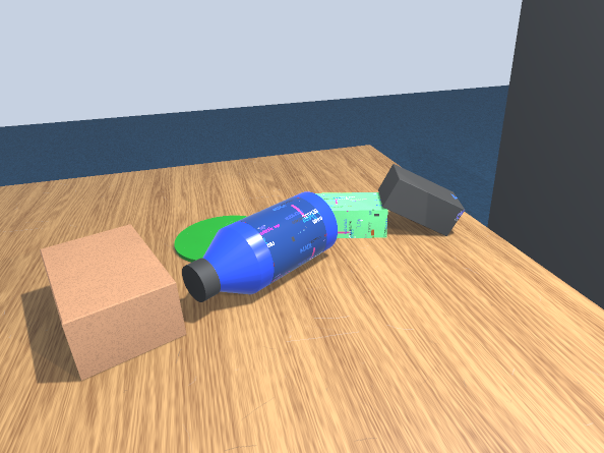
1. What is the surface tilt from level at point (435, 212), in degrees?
90
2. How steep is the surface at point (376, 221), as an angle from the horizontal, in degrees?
90
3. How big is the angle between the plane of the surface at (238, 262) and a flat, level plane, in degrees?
62
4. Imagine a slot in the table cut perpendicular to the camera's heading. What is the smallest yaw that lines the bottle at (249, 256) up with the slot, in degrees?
46
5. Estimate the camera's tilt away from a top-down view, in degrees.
63
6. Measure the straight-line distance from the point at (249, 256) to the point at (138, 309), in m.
0.083
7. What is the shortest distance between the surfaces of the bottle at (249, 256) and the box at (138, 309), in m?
0.012
